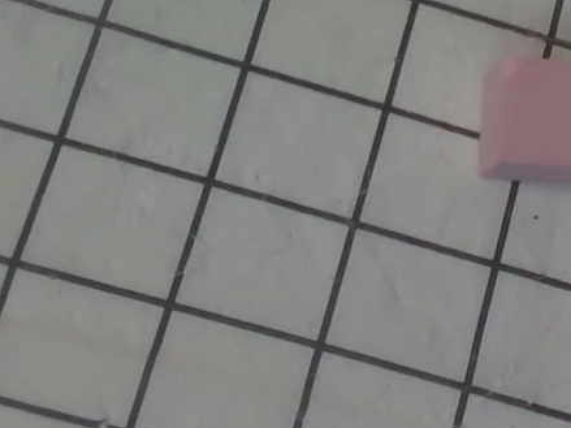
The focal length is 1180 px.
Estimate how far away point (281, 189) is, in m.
0.38
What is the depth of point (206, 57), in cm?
38.5
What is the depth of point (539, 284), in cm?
38.4
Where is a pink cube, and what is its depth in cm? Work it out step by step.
Position in the image: (546, 98)
Edges: (544, 181), (548, 60)
Size in pixels = √((548 - 544)² + (181 - 60)²) = 121 px
Real size ≈ 3.7 cm
Depth = focal length · real size / size in pixels = 1180 · 3.7 / 121 = 36.1 cm
